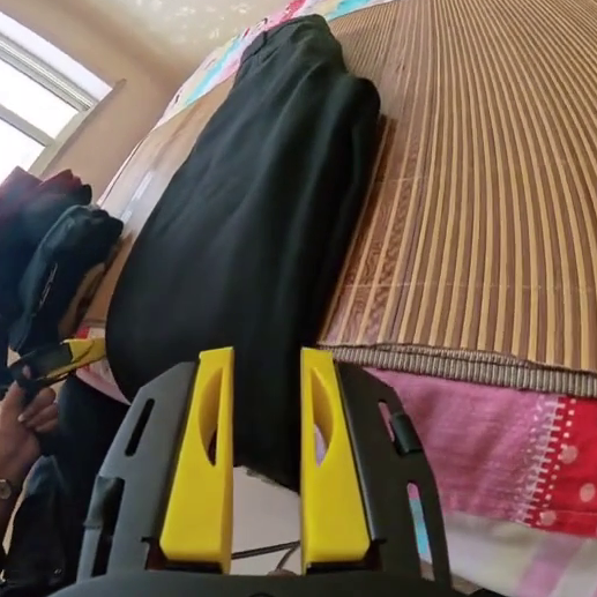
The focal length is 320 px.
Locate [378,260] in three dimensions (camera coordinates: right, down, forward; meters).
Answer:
(0.060, -0.030, 0.243)

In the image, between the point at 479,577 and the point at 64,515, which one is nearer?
the point at 479,577

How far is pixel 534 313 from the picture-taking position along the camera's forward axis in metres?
0.158

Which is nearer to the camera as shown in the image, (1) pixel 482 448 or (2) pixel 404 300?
(1) pixel 482 448

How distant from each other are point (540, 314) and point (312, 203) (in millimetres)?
196

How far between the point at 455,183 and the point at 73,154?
91.48 inches

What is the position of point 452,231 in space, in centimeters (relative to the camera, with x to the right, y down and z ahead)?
(11.0, -5.0, 22.0)

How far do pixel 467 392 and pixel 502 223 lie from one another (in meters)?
0.120

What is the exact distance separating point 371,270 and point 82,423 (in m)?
0.531

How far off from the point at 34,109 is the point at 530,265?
2851 millimetres

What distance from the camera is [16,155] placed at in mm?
1586

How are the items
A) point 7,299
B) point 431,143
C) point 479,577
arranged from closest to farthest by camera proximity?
point 479,577
point 431,143
point 7,299

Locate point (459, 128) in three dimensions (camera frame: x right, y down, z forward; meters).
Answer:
(0.157, -0.168, 0.278)

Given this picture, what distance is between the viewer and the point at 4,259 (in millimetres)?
519

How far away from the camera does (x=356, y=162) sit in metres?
0.304

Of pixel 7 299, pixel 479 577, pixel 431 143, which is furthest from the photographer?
pixel 7 299

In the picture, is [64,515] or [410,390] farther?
[64,515]

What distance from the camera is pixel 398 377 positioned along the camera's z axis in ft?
0.608

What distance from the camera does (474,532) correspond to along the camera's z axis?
0.480 ft

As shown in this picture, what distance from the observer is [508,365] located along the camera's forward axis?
0.496 ft

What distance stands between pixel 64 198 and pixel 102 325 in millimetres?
385

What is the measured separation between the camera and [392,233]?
25.1 centimetres

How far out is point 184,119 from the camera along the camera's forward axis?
111.2 centimetres
